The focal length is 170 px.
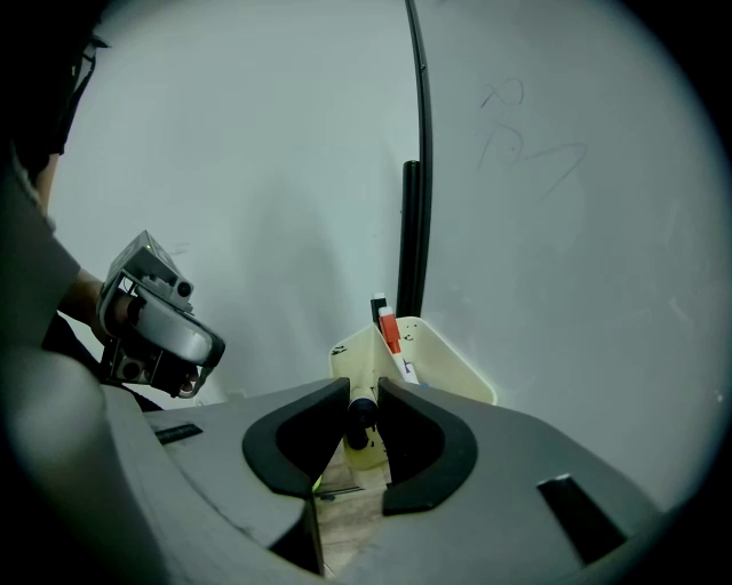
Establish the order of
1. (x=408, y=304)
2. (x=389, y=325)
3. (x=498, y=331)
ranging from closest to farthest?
(x=498, y=331) < (x=389, y=325) < (x=408, y=304)

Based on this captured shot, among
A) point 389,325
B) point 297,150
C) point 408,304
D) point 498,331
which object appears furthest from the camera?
point 297,150

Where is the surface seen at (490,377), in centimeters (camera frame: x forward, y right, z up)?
(9.6, 8.4, -5.9)

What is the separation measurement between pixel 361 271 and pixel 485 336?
21.05 inches

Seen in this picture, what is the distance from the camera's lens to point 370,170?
0.508m

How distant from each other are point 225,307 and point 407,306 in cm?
64.8

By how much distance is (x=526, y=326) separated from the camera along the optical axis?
2.85 inches

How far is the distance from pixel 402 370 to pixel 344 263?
49.9 centimetres

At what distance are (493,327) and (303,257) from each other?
556 mm

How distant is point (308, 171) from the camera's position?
1.522 feet

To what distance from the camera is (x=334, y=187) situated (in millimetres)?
501

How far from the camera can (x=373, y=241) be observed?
593mm

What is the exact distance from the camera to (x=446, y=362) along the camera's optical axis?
0.139 meters

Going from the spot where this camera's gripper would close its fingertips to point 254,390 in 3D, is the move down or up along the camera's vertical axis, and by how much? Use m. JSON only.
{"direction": "down", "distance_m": 0.416}

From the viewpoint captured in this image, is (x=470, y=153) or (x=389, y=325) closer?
(x=470, y=153)

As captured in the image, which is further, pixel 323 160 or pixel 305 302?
pixel 305 302

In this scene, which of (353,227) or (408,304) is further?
(353,227)

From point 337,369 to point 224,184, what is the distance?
2.087 feet

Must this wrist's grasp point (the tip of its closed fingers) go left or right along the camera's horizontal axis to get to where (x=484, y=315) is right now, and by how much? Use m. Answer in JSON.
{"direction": "right", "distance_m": 0.086}

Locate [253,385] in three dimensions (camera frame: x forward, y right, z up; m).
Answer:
(0.656, -0.523, -0.437)

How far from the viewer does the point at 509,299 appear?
83 millimetres

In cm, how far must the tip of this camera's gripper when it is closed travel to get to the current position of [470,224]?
12.8

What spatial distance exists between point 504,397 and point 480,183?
13.9cm

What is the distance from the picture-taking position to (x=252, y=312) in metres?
0.559

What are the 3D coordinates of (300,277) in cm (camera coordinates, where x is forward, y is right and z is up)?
(56.8, -22.7, 4.8)

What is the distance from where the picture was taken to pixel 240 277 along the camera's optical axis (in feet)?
1.676

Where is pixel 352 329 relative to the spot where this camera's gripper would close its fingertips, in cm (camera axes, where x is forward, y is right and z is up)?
(58.4, -4.9, -10.4)
